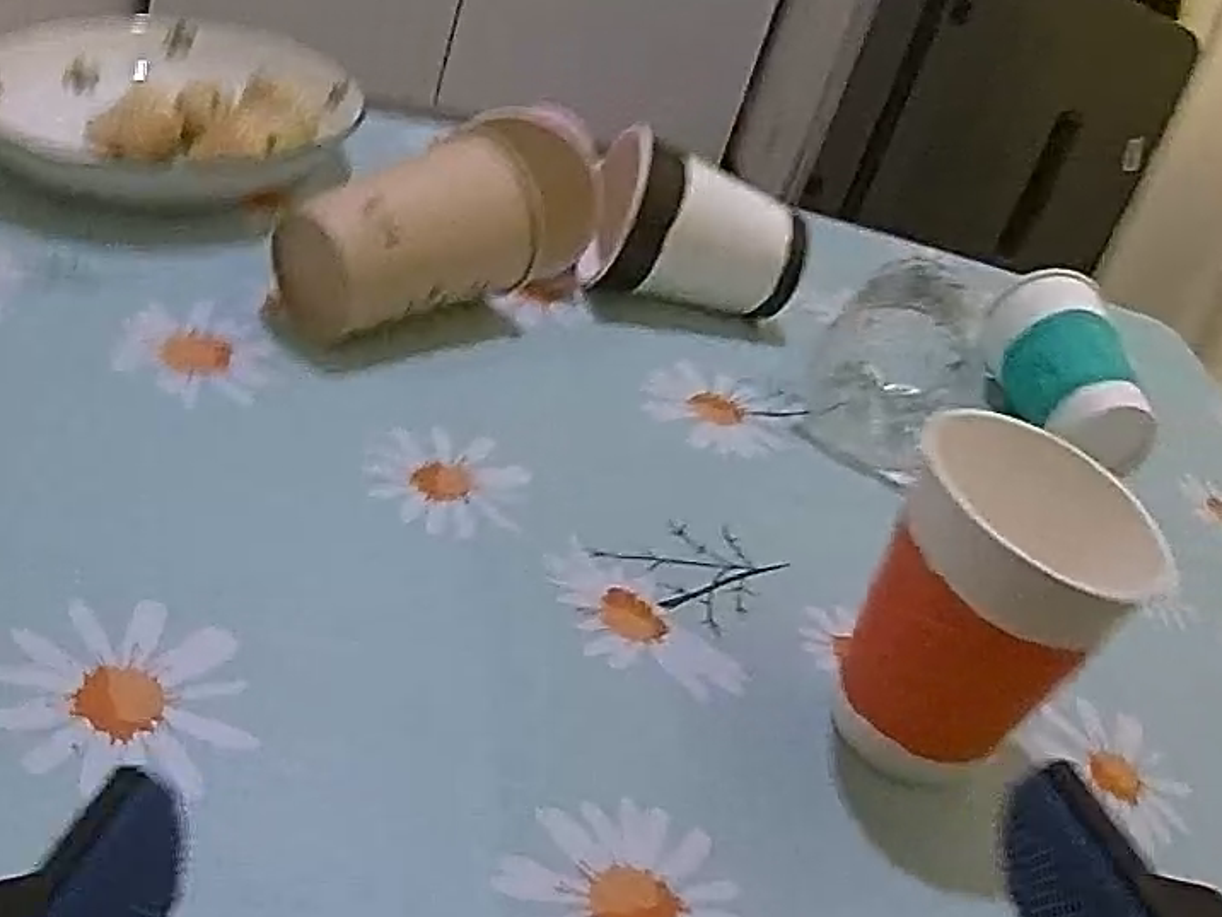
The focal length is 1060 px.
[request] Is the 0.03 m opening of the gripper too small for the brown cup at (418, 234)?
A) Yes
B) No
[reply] A)
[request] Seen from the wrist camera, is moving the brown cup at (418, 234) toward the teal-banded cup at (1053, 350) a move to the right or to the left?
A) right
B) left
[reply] A)
